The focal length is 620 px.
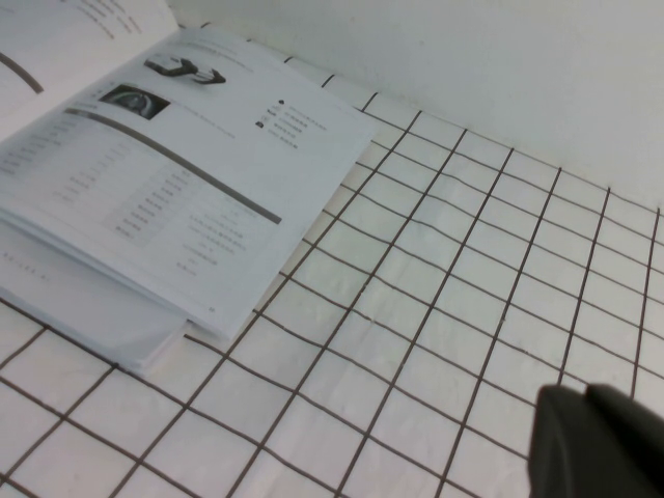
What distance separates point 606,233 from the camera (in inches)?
21.93

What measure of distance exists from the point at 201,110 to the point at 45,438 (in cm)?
28.7

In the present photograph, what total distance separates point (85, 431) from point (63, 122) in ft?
0.785

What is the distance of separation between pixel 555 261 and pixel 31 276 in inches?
15.40

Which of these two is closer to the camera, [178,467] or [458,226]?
[178,467]

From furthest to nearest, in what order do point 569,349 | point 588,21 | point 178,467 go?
point 588,21, point 569,349, point 178,467

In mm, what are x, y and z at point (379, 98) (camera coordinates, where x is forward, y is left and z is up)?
(632, -53, 170)

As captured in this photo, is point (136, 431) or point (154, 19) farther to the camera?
point (154, 19)

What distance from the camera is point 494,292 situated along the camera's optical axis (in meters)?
0.475

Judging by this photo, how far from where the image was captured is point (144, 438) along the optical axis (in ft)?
1.101

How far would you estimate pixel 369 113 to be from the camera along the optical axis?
2.002 feet

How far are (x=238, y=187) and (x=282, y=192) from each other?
0.115 ft

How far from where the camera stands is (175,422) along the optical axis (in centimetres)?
34.5

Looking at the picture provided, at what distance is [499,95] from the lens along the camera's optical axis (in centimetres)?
59.6

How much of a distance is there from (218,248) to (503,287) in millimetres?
219

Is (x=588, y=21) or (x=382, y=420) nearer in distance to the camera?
(x=382, y=420)

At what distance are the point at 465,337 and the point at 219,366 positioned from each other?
17.2cm

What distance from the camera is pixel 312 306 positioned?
16.73 inches

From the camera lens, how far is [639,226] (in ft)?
1.887

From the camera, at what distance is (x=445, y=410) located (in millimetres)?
390

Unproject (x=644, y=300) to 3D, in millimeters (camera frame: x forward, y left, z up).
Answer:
(506, -256, -28)

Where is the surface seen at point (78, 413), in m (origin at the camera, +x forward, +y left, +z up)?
(0.337, 0.133, -0.079)

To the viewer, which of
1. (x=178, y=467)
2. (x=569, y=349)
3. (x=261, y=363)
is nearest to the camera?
(x=178, y=467)
